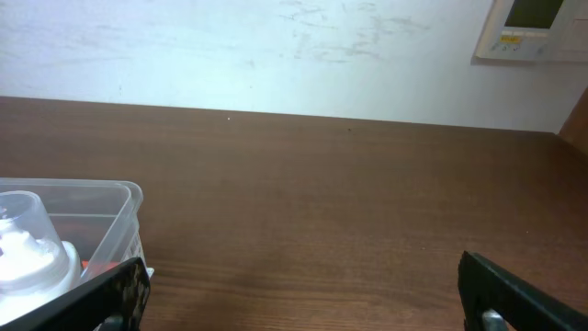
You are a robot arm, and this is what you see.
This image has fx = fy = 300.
Compute the norm of the vector from the spot at [197, 25] to the spot at [251, 222]. In mm, please. Format: JSON
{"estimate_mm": 393}
In this picture, how far from the camera is the spot at [131, 199] (mm)? Format: JSON
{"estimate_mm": 228}
Checking: how far is the spot at [259, 23] from my camera right now (mm)? Format: JSON
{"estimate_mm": 536}
Is the spot at [467, 15] more distant from the camera than 690 mm? Format: JSON
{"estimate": false}
How far off is the spot at [251, 222] from whoever took this picture (mm)? Format: JSON
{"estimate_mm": 348}
How far off is the spot at [197, 25] from whoever took this picture (mm)? Format: JSON
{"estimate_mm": 538}
